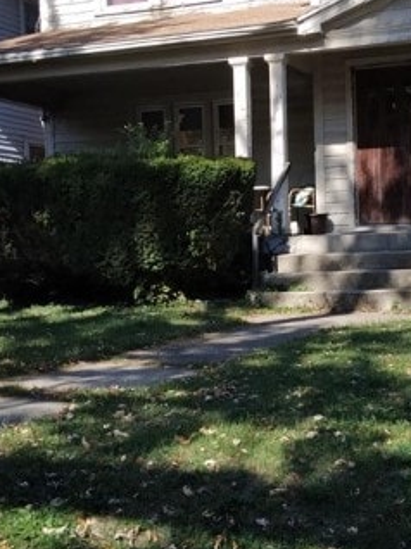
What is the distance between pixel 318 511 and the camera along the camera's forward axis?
3.60 metres

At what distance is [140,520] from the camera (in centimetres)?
358

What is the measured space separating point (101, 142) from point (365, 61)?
17.9 feet

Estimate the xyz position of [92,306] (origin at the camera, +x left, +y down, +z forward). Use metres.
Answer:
(1.24, 0.36, 11.00)

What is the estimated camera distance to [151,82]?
16.9m

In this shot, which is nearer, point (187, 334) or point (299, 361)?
point (299, 361)

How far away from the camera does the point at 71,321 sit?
9.43 m

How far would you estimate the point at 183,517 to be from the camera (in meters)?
3.59

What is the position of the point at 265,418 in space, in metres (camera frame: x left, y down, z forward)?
(-0.29, 0.70, 4.73)

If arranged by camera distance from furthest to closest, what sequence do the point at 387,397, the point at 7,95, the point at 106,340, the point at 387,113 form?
the point at 7,95, the point at 387,113, the point at 106,340, the point at 387,397

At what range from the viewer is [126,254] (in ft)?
35.3

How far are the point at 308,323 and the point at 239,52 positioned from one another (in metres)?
5.89

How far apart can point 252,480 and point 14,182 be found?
779 centimetres

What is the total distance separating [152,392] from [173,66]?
9784 millimetres

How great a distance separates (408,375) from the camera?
18.9 ft

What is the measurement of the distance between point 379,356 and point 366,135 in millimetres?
8380

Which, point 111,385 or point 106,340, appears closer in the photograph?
point 111,385

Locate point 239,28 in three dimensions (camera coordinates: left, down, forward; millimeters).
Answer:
(-473, -3384, 13588)

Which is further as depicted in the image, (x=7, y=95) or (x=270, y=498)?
(x=7, y=95)

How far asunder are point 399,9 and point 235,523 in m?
10.4

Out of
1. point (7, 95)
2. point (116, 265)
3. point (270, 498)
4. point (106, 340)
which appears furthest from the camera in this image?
point (7, 95)

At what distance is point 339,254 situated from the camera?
39.2 feet

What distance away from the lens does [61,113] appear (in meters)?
17.9
